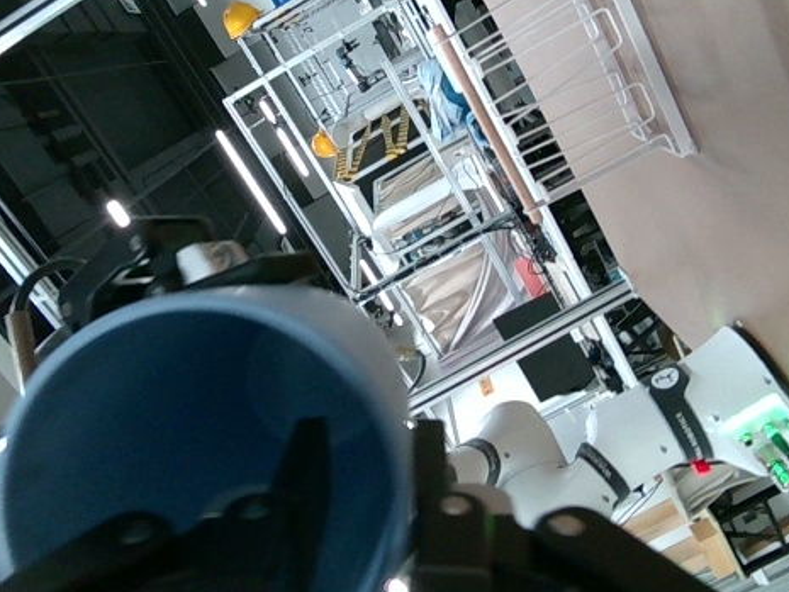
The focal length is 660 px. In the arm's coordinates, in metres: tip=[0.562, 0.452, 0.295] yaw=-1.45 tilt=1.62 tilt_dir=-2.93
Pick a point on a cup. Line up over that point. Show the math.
Cup: pixel (187, 450)
Spot straight below the gripper: (368, 453)
Offset right in the picture ≈ -0.015 m
Offset up in the picture ≈ -0.019 m
Picture right, in the arm's axes = (cos(yaw), sin(yaw)) = (cos(-1.45), sin(-1.45)) = (0.121, -0.993)
Picture up, in the arm's axes = (-sin(yaw), cos(yaw)) = (0.993, 0.121)
Move = offset right × picture right + offset up × picture up = -0.015 × (0.121, -0.993) + (-0.019) × (0.993, 0.121) = (-0.021, 0.013) m
New position = tip + move = (0.562, 0.452) + (-0.021, 0.013) = (0.541, 0.465) m
Distance to move = √((-0.021)² + 0.013²) = 0.025 m
Lined up before the move (within 0.02 m)? 0.025 ≥ 0.02, so no
